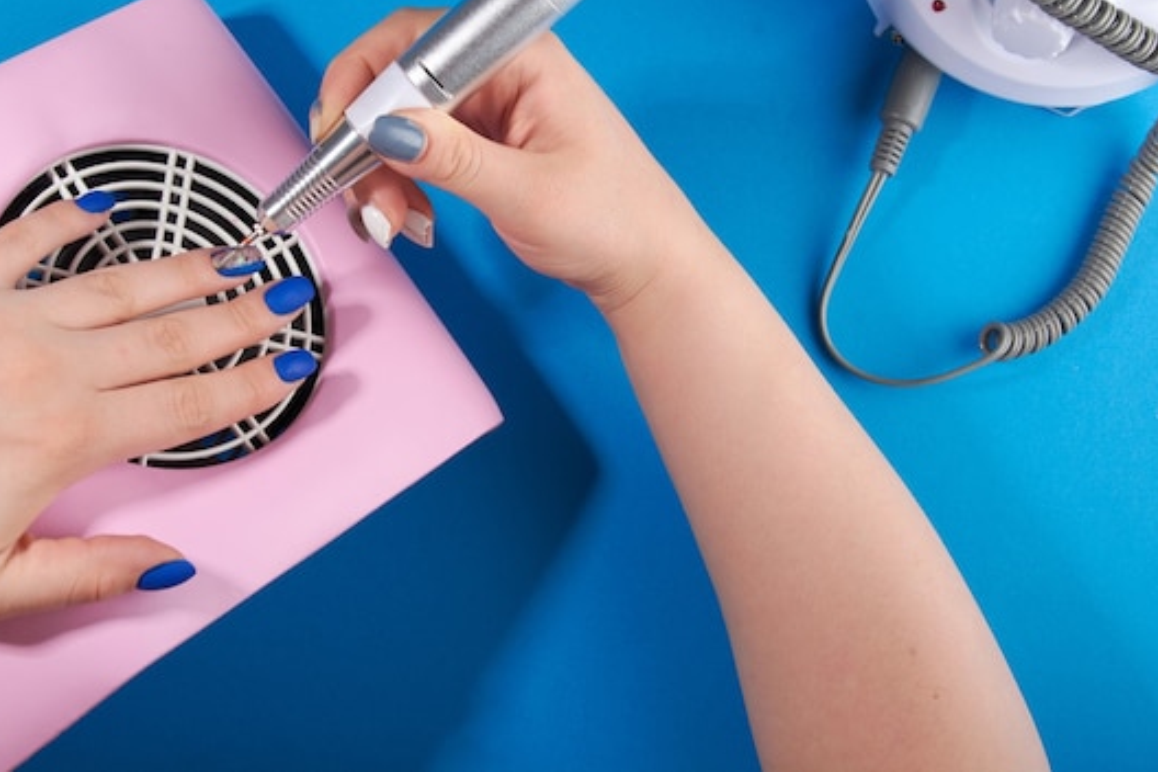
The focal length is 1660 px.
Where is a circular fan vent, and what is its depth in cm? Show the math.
Position in the image: (174, 229)
Edge pixels: (95, 150), (294, 417)
Size in pixels = √((294 - 95)² + (417 - 150)²) = 333 px
Physical size ≈ 9.9 cm
Depth = focal length · physical size / size in pixels = 1660 · 9.9 / 333 = 49.4 cm
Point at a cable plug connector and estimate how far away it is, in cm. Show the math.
Position in the image: (904, 110)
Edge pixels: (882, 174), (922, 55)
Size in pixels = √((922 - 882)² + (174 - 55)²) = 126 px
Physical size ≈ 4.2 cm
Depth = focal length · physical size / size in pixels = 1660 · 4.2 / 126 = 55.3 cm
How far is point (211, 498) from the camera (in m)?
0.474
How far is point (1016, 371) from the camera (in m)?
0.574
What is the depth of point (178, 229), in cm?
49.4
